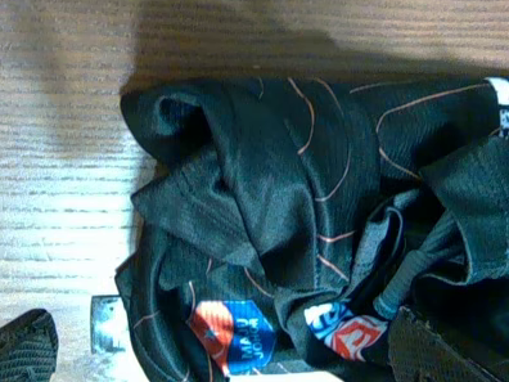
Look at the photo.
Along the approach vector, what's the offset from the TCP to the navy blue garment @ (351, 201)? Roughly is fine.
5 cm

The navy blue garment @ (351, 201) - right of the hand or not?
Yes

